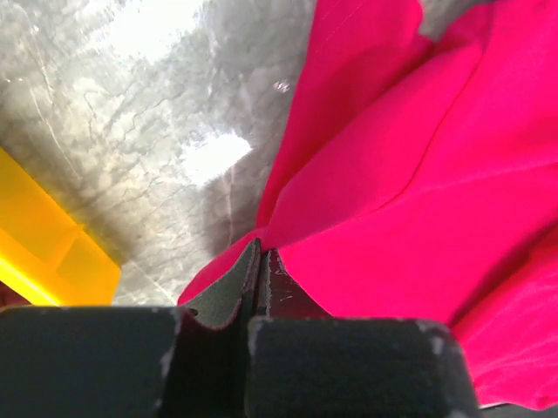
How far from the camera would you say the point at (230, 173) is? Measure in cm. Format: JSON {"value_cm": 19.3}
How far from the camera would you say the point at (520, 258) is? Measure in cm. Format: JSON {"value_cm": 23.7}
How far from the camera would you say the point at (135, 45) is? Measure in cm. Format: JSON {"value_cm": 15.3}
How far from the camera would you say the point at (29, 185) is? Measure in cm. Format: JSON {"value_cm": 18.0}
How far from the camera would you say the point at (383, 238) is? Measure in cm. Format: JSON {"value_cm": 21.1}
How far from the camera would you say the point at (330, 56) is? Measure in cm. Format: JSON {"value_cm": 15.4}
